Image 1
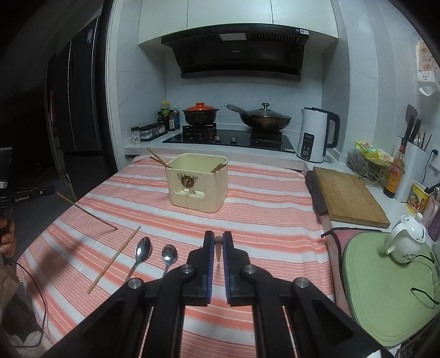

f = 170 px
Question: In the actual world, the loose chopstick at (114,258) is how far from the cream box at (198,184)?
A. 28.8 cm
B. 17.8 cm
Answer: A

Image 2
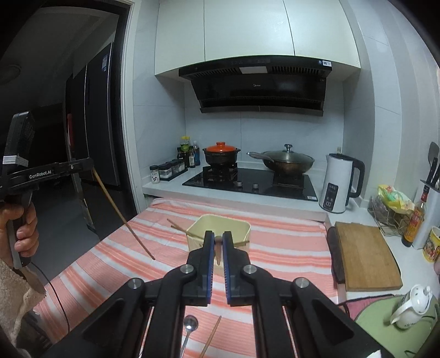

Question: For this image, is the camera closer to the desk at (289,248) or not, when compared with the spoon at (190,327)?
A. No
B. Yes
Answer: A

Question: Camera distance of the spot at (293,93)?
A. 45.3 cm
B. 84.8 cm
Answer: B

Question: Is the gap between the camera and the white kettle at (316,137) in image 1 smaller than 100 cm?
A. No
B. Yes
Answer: B

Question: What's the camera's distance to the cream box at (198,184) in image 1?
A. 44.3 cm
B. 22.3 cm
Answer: A

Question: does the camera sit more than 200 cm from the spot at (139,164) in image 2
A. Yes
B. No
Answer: B

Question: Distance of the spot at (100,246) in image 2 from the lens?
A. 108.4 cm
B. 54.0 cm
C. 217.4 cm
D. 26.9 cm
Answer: B

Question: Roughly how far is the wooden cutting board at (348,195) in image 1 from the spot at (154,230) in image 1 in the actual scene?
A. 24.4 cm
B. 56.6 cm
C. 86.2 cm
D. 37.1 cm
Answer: B

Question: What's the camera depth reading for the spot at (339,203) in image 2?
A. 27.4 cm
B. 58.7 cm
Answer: B

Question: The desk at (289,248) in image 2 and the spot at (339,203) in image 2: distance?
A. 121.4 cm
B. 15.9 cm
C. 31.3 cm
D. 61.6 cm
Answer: C

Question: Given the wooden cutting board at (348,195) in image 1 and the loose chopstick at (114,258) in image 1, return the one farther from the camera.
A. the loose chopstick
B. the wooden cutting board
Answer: B

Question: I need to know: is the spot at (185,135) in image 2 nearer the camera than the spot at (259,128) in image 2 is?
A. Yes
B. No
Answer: B

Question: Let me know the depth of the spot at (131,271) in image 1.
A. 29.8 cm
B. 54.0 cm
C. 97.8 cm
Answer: A

